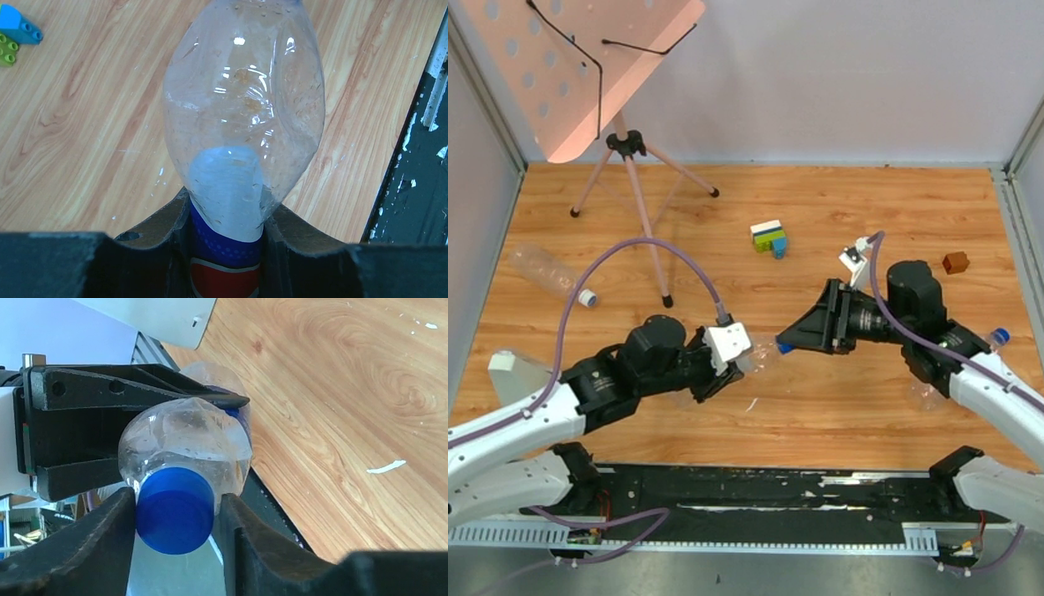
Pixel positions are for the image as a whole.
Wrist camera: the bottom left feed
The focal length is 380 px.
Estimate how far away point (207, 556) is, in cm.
52.4
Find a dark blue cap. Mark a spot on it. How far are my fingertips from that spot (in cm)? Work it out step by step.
Where the fingertips would meet: at (176, 496), depth ≈ 14.9 cm
Dark blue cap: at (174, 510), depth ≈ 13.6 cm
Ahead = object depth - fingertip depth = 13.6 - 14.9 = -1.3 cm
Right of the fingertips ≈ 0.0 cm
Down from the fingertips ≈ 0.3 cm
Distance = √(ahead² + right² + down²) = √((-1.3)² + 0.0² + 0.3²) = 1.3 cm
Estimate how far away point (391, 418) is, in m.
0.289
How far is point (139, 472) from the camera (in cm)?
18.1
